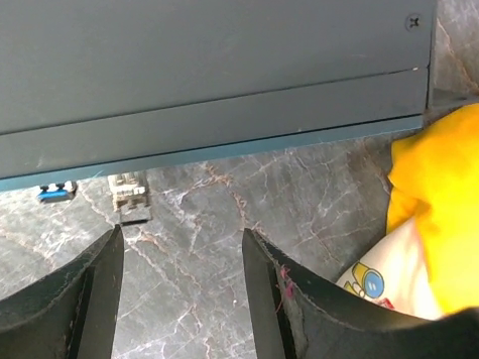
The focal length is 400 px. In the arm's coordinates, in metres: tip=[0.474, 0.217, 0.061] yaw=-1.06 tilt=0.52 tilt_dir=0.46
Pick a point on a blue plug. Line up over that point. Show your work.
Blue plug: at (55, 190)
Where the gripper would land: (180, 195)
Offset right in the picture ≈ -0.048 m
Offset up in the picture ≈ 0.017 m
Picture right, in the arm's axes = (cos(yaw), sin(yaw)) = (cos(-1.06), sin(-1.06)) = (0.489, -0.872)
Picture up, in the arm's axes = (-sin(yaw), cos(yaw)) = (0.872, 0.489)
Move = offset right × picture right + offset up × picture up = -0.048 × (0.489, -0.872) + 0.017 × (0.872, 0.489) = (-0.009, 0.050) m
Goal = tip + move = (0.474, 0.217) + (-0.009, 0.050) = (0.465, 0.267) m
Length of the move = √((-0.009)² + 0.050²) = 0.051 m
Lined up to begin with (within 0.02 m)? 0.051 ≥ 0.02, so no
